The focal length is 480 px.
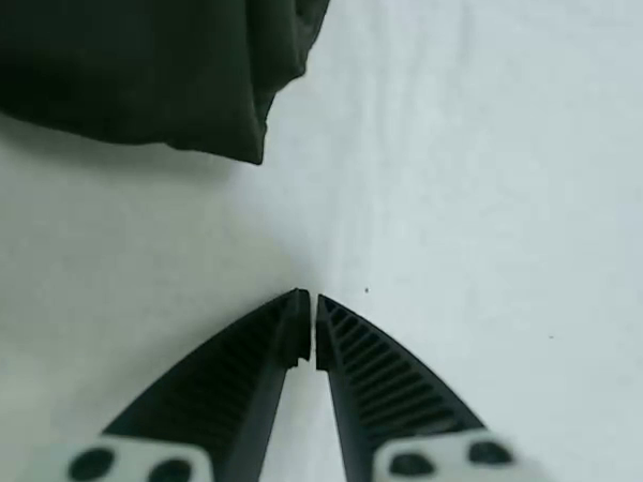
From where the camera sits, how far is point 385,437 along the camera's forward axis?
81 mm

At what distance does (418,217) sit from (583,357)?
6.8 centimetres

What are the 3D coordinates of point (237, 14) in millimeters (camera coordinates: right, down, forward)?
(-16, -44, 94)

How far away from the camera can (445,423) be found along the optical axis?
83 millimetres

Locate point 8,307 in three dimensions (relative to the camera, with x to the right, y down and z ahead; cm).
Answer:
(-7.2, 1.5, 11.4)

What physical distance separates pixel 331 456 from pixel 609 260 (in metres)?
0.098

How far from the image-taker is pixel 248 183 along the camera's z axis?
119 millimetres

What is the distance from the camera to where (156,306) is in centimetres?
12.0

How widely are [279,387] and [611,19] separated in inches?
5.16

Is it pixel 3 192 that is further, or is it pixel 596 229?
pixel 596 229

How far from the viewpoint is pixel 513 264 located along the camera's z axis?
5.31 inches

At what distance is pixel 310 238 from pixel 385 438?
5.6 cm

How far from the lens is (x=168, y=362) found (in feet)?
0.401

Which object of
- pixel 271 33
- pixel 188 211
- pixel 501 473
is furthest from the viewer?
pixel 188 211

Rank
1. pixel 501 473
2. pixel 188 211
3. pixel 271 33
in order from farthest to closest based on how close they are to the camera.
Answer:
pixel 188 211, pixel 271 33, pixel 501 473

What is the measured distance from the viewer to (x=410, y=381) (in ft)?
0.311

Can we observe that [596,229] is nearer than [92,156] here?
No

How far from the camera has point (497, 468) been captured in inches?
2.83

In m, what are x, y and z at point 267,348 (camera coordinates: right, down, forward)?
(-0.012, 0.024, 0.106)

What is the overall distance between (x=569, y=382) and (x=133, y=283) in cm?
12.7

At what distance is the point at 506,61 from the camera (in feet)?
0.413

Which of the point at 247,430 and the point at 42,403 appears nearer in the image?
the point at 247,430

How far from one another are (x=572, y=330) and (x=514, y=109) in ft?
0.219
